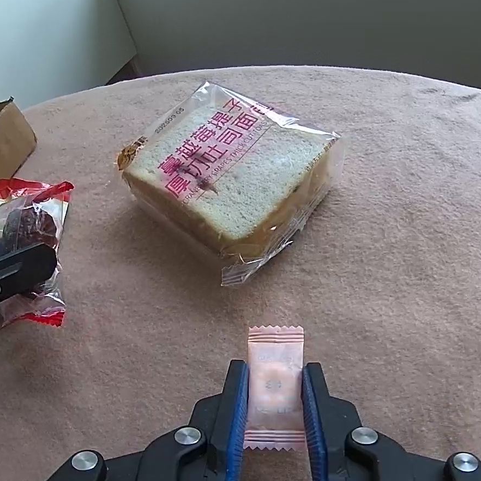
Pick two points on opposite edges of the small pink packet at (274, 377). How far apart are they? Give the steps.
Actual size ≈ 5.0 cm
Opposite edges: (274, 325), (274, 449)
Apparent size = 449 - 325 = 124 px
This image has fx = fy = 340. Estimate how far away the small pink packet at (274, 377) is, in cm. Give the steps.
Distance = focal length × actual size / apparent size = 340 × 5.0 / 124 = 13.7 cm
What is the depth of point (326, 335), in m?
0.15
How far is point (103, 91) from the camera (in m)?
0.30
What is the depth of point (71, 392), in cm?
15.0
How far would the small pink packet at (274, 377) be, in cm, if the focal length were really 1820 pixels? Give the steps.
Distance = focal length × actual size / apparent size = 1820 × 5.0 / 124 = 73.4 cm
